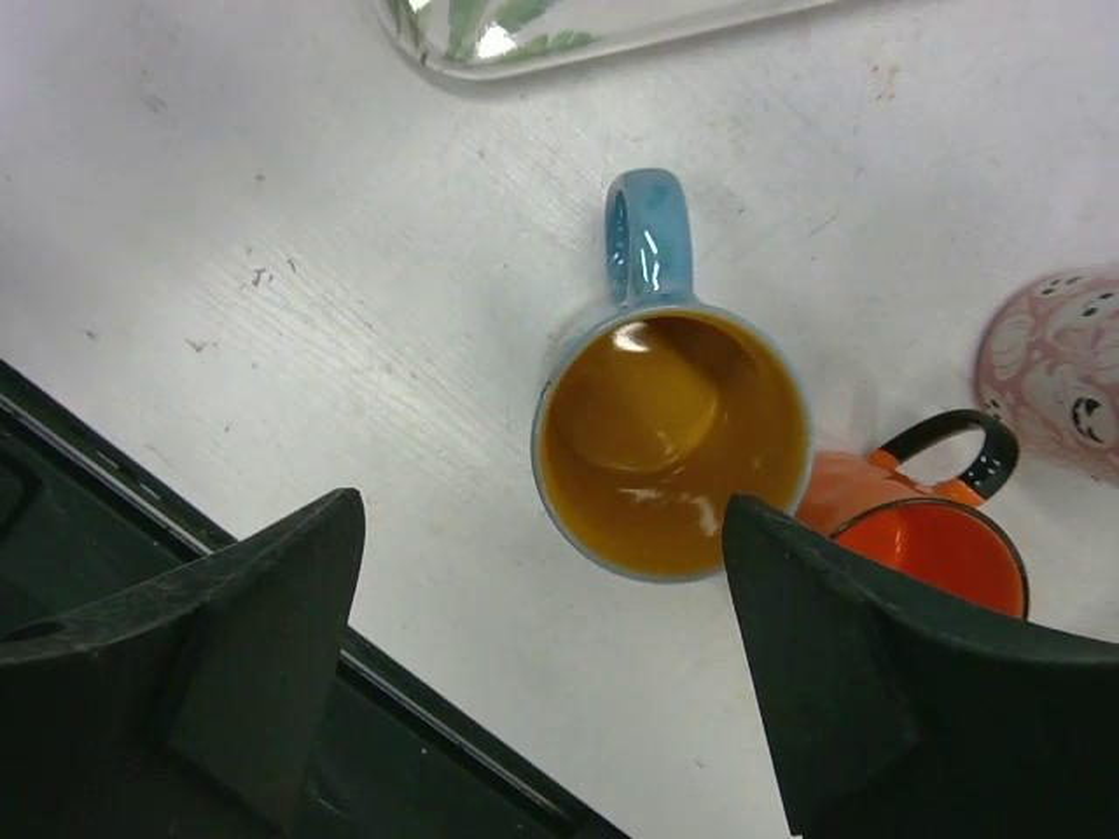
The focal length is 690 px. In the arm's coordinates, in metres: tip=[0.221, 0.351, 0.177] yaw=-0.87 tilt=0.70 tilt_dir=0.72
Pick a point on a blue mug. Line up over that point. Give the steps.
Blue mug: pixel (674, 409)
Going straight down, the gripper lands at: (546, 451)
Error right in the picture ~ 0.054 m
Error up in the picture ~ -0.004 m
Picture right, in the arm's axes = (cos(yaw), sin(yaw)) = (cos(-0.87), sin(-0.87)) = (0.645, -0.764)
Picture up, in the arm's axes = (-sin(yaw), cos(yaw)) = (0.764, 0.645)
Move = error right * picture right + error up * picture up = 0.054 * (0.645, -0.764) + (-0.004) * (0.764, 0.645) = (0.032, -0.044) m
Goal = tip + move = (0.221, 0.351) + (0.032, -0.044) = (0.253, 0.307) m
Length of the move = sqrt(0.032**2 + (-0.044)**2) = 0.054 m
Lined up before the move (within 0.02 m)? 0.054 >= 0.02, so no
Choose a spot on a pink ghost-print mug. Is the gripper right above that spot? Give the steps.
Pink ghost-print mug: pixel (1046, 366)
Going straight down, the gripper lands at: (546, 451)
Error right in the picture ~ 0.192 m
Error up in the picture ~ 0.021 m
Picture right, in the arm's axes = (cos(yaw), sin(yaw)) = (cos(-0.87), sin(-0.87)) = (0.645, -0.764)
Picture up, in the arm's axes = (-sin(yaw), cos(yaw)) = (0.764, 0.645)
Move = error right * picture right + error up * picture up = 0.192 * (0.645, -0.764) + 0.021 * (0.764, 0.645) = (0.140, -0.133) m
Goal = tip + move = (0.221, 0.351) + (0.140, -0.133) = (0.361, 0.218) m
Length of the move = sqrt(0.140**2 + (-0.133)**2) = 0.193 m
Lined up (within 0.02 m)? 0.193 >= 0.02, so no
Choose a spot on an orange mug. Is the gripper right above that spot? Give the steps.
Orange mug: pixel (927, 532)
Going straight down, the gripper lands at: (546, 451)
Error right in the picture ~ 0.163 m
Error up in the picture ~ -0.052 m
Picture right, in the arm's axes = (cos(yaw), sin(yaw)) = (cos(-0.87), sin(-0.87)) = (0.645, -0.764)
Picture up, in the arm's axes = (-sin(yaw), cos(yaw)) = (0.764, 0.645)
Move = error right * picture right + error up * picture up = 0.163 * (0.645, -0.764) + (-0.052) * (0.764, 0.645) = (0.065, -0.158) m
Goal = tip + move = (0.221, 0.351) + (0.065, -0.158) = (0.286, 0.193) m
Length of the move = sqrt(0.065**2 + (-0.158)**2) = 0.171 m
Lined up (within 0.02 m)? 0.171 >= 0.02, so no
